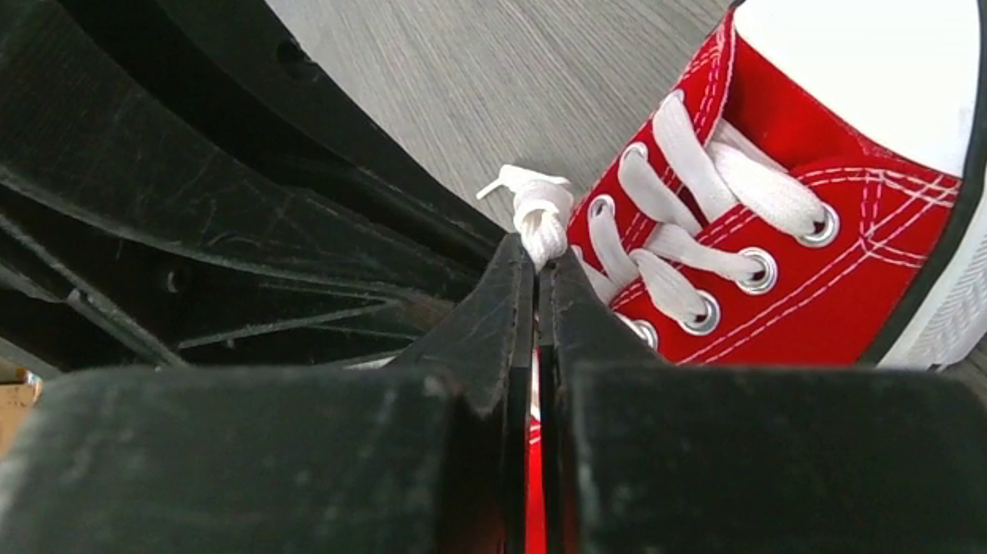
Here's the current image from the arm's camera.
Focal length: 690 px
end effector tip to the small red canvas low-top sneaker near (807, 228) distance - 6 cm
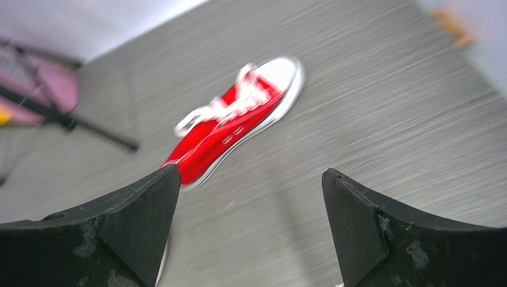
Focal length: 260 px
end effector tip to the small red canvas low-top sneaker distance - 21 cm
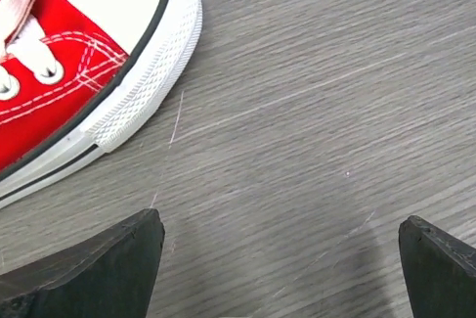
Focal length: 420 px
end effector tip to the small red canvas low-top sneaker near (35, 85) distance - 10 cm
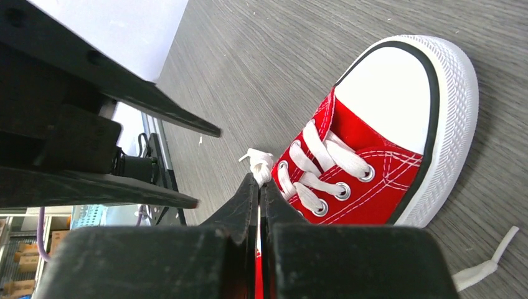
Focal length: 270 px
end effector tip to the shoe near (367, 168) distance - 6 cm
